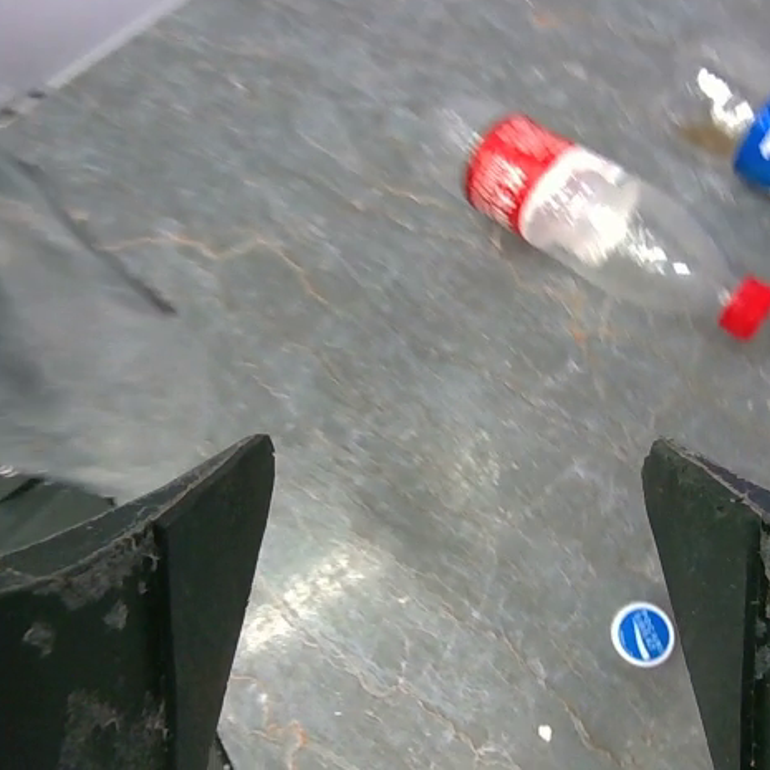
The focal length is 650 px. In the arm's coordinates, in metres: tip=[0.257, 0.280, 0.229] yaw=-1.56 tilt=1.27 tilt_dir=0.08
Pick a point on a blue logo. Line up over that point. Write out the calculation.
Blue logo: at (643, 630)
Going straight down, the gripper lands at: (537, 553)
Gap right in the image ≈ 0.052 m
Gap up in the image ≈ -0.040 m
Image right, in the arm's axes = (cos(yaw), sin(yaw)) = (cos(-1.56), sin(-1.56)) = (0.011, -1.000)
Image up, in the arm's axes = (-sin(yaw), cos(yaw)) = (1.000, 0.011)
Move = gap right × image right + gap up × image up = 0.052 × (0.011, -1.000) + (-0.040) × (1.000, 0.011) = (-0.039, -0.052) m
New position = tip + move = (0.257, 0.280) + (-0.039, -0.052) = (0.218, 0.228) m
Length of the move = √((-0.039)² + (-0.052)²) = 0.065 m
Lined up to begin with (within 0.02 m)? 0.065 ≥ 0.02, so no
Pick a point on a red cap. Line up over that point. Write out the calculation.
Red cap: at (754, 298)
Going straight down, the gripper lands at: (537, 553)
Gap right in the image ≈ 0.120 m
Gap up in the image ≈ 0.118 m
Image right, in the arm's axes = (cos(yaw), sin(yaw)) = (cos(-1.56), sin(-1.56)) = (0.011, -1.000)
Image up, in the arm's axes = (-sin(yaw), cos(yaw)) = (1.000, 0.011)
Move = gap right × image right + gap up × image up = 0.120 × (0.011, -1.000) + 0.118 × (1.000, 0.011) = (0.119, -0.119) m
New position = tip + move = (0.257, 0.280) + (0.119, -0.119) = (0.376, 0.161) m
Length of the move = √(0.119² + (-0.119)²) = 0.168 m
Lined up to begin with (within 0.02 m)? 0.168 ≥ 0.02, so no
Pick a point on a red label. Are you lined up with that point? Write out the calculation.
Red label: at (519, 149)
Going straight down, the gripper lands at: (537, 553)
Gap right in the image ≈ 0.005 m (measured parallel to the ground, though from here the point appears left of the landing spot)
Gap up in the image ≈ 0.217 m
Image right, in the arm's axes = (cos(yaw), sin(yaw)) = (cos(-1.56), sin(-1.56)) = (0.011, -1.000)
Image up, in the arm's axes = (-sin(yaw), cos(yaw)) = (1.000, 0.011)
Move = gap right × image right + gap up × image up = 0.005 × (0.011, -1.000) + 0.217 × (1.000, 0.011) = (0.217, -0.003) m
New position = tip + move = (0.257, 0.280) + (0.217, -0.003) = (0.474, 0.277) m
Length of the move = √(0.217² + (-0.003)²) = 0.217 m
Lined up (within 0.02 m)? 0.217 ≥ 0.02, so no
